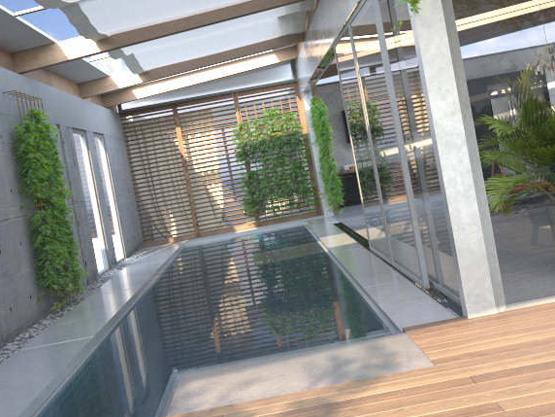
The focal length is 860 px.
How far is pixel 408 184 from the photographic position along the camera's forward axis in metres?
7.62

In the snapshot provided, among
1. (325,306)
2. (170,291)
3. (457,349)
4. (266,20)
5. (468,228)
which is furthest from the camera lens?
(266,20)

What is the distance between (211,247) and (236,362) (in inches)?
416

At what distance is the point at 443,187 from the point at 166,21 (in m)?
6.37

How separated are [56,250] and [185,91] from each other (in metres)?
9.46

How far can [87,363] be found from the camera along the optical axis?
748 centimetres

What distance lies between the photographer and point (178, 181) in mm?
19548

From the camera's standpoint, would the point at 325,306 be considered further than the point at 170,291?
No

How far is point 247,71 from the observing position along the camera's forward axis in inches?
762

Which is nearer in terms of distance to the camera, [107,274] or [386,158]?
[386,158]

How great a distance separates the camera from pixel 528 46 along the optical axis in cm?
605

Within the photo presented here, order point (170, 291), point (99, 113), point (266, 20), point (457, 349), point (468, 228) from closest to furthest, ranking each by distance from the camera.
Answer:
point (457, 349) → point (468, 228) → point (170, 291) → point (266, 20) → point (99, 113)

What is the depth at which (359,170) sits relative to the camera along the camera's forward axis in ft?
35.8

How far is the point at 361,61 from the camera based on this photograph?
29.4 ft

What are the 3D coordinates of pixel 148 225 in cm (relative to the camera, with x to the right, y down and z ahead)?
(-313, 40, 2098)

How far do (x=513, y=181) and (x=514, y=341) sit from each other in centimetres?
134

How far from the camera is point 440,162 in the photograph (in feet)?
19.7

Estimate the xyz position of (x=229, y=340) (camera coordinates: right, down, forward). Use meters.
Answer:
(-0.41, 1.11, 7.32)

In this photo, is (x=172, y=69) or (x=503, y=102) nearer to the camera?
(x=503, y=102)

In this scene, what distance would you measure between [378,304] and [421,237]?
0.86m

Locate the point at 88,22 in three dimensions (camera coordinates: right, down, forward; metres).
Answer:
(-2.23, -2.19, 10.08)

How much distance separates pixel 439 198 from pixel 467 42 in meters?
1.32

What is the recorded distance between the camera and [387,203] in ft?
29.5
